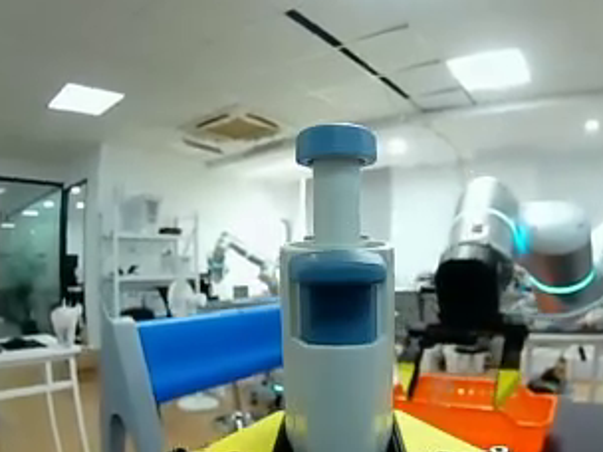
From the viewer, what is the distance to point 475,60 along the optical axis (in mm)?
2866

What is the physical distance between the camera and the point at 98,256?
179.91 inches

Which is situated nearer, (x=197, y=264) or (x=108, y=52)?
(x=108, y=52)

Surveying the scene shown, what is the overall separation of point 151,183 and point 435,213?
3.801 m

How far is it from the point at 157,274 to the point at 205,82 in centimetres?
252.1

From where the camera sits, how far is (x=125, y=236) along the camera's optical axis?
4.458 m

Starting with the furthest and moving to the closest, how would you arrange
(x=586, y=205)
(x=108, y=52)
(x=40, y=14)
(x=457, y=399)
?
(x=586, y=205) > (x=108, y=52) > (x=40, y=14) > (x=457, y=399)

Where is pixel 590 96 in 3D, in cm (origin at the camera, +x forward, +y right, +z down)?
(309.9, 262.1, -127.1)

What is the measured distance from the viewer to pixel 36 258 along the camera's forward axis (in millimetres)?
5040

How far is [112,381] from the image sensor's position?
0.979ft

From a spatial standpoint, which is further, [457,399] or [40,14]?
[40,14]

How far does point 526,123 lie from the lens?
3.950 meters

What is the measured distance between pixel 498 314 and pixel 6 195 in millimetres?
6074

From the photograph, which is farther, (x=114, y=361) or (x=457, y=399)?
(x=457, y=399)

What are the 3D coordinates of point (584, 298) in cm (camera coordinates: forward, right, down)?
(49.3, 39.9, 9.7)

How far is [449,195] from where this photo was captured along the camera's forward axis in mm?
5503

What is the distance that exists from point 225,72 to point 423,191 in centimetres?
349.2

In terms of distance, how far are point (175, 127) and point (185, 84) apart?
1.161 m

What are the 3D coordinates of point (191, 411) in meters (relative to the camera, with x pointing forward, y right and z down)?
(2.857, -0.845, 1.365)

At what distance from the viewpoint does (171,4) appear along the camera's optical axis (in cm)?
225.7

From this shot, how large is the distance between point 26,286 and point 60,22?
4053 millimetres

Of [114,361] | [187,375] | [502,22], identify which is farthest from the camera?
[502,22]

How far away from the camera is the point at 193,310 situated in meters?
3.119
